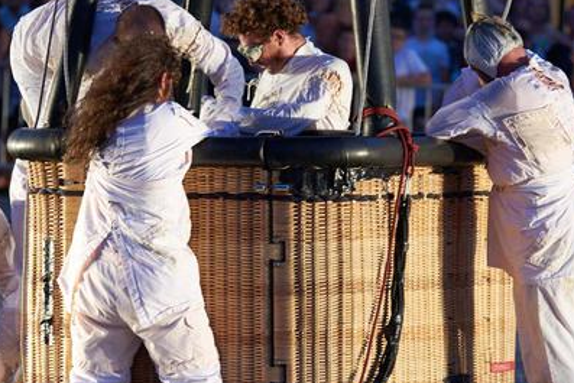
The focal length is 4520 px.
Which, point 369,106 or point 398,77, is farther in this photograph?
point 398,77

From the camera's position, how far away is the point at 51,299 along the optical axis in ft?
53.8

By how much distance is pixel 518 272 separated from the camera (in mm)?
16129

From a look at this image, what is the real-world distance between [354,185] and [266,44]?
1140 mm

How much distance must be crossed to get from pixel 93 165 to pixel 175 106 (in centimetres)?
35

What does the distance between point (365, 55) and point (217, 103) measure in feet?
1.89

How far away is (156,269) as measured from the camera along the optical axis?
15.3 meters

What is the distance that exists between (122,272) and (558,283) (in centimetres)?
167

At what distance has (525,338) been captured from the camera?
1625cm

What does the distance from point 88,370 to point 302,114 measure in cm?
146

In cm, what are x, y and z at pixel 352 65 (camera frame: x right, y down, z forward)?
(52, -100, 3588)

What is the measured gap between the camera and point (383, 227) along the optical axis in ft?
52.8

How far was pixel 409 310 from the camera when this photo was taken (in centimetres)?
1624

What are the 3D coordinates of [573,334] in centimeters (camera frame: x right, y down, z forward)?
(102, 51, 1604)

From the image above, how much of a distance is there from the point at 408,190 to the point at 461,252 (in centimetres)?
66

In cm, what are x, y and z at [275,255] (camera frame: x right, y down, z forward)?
(-4, 22, 1574)

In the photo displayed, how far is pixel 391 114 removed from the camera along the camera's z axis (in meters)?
16.4

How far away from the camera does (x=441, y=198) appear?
1652cm

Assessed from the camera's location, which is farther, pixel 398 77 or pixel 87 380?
pixel 398 77

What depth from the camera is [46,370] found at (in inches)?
651

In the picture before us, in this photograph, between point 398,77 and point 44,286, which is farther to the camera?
point 398,77
